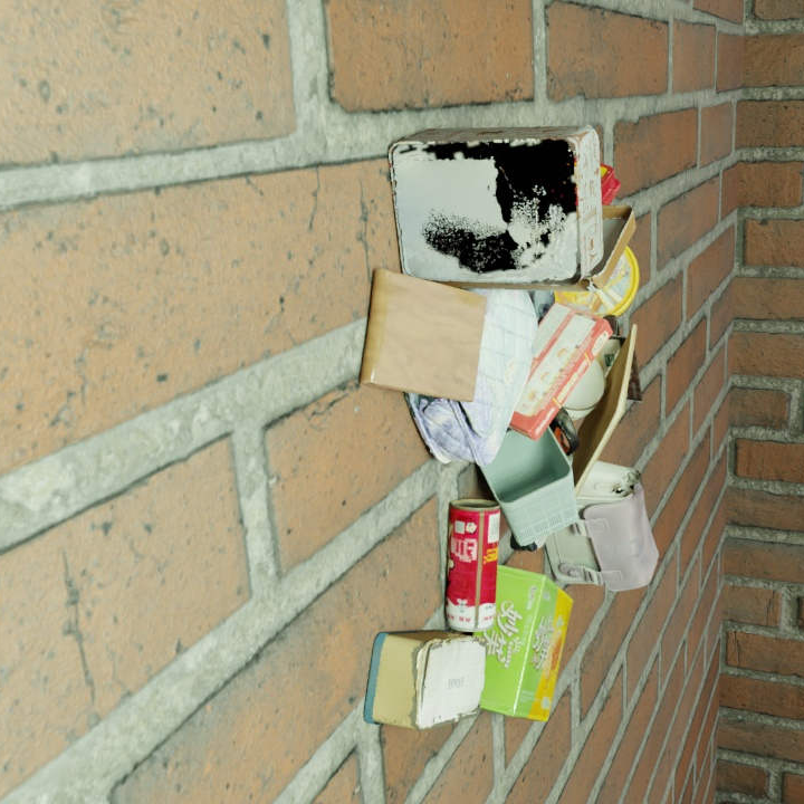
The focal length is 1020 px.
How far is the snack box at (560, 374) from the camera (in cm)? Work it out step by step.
Endpoints: (588, 312), (511, 428)
True span ≈ 15.2 cm
Span in pixels = √((588 − 511)² + (428 − 312)²) = 139 px
Distance from the camera = focal length × true span ÷ span in pixels = 1020 × 15.2 ÷ 139 = 111.5 cm
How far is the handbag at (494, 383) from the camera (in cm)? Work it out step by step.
Endpoints: (509, 290), (440, 463)
True span ≈ 18.8 cm
Span in pixels = √((509 − 440)² + (463 − 290)²) = 186 px
Distance from the camera = focal length × true span ÷ span in pixels = 1020 × 18.8 ÷ 186 = 103.1 cm
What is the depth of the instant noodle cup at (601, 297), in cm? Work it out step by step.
Endpoints: (555, 301), (632, 251)
True span ≈ 12.4 cm
Span in pixels = √((632 − 555)² + (301 − 251)²) = 92 px
Distance from the camera = focal length × true span ÷ span in pixels = 1020 × 12.4 ÷ 92 = 137.5 cm
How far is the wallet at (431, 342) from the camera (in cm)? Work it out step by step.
Endpoints: (431, 281), (415, 393)
True span ≈ 10.0 cm
Span in pixels = √((431 − 415)² + (393 − 281)²) = 113 px
Distance from the camera = focal length × true span ÷ span in pixels = 1020 × 10.0 ÷ 113 = 90.3 cm
